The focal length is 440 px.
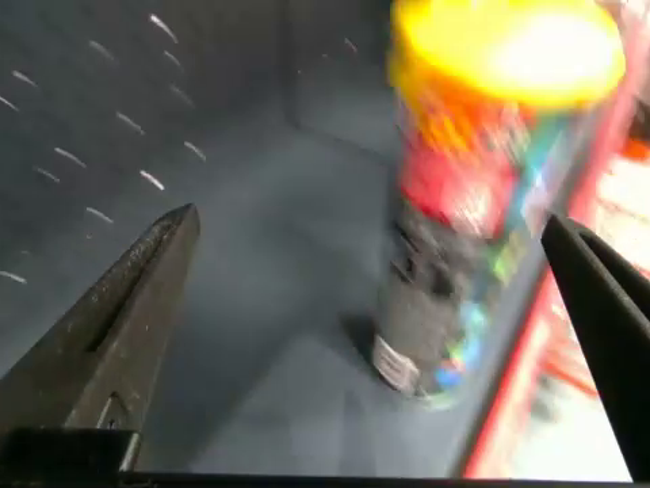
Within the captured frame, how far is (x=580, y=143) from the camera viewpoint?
0.47 m

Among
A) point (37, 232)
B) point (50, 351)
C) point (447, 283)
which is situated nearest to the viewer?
point (50, 351)

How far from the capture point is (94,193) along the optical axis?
0.34 metres

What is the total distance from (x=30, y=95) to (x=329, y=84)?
0.32 metres

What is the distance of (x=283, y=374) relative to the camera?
27.3 cm

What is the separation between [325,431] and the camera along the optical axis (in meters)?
0.25

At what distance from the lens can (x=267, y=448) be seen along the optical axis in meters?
0.24

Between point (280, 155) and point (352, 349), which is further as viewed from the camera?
point (280, 155)

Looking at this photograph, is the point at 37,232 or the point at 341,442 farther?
the point at 37,232

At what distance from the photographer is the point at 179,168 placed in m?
0.40

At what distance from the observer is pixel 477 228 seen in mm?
156

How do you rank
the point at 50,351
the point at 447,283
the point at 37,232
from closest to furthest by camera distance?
the point at 50,351 → the point at 447,283 → the point at 37,232

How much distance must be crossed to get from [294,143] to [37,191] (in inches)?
9.52

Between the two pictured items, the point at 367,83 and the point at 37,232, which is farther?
the point at 367,83

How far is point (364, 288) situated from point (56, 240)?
232 mm

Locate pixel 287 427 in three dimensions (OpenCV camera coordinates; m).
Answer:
(-0.021, 0.104, 0.249)

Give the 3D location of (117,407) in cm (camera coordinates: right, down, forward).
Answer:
(-3.7, 2.9, 8.0)

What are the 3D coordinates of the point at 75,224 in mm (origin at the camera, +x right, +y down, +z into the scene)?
(-189, -15, 340)

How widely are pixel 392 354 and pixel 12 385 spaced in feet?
0.63

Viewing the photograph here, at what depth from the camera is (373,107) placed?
1.771ft

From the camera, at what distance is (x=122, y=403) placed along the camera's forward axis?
3.20 inches

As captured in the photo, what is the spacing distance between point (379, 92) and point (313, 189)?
0.22 metres

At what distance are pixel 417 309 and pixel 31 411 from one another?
15.9 cm
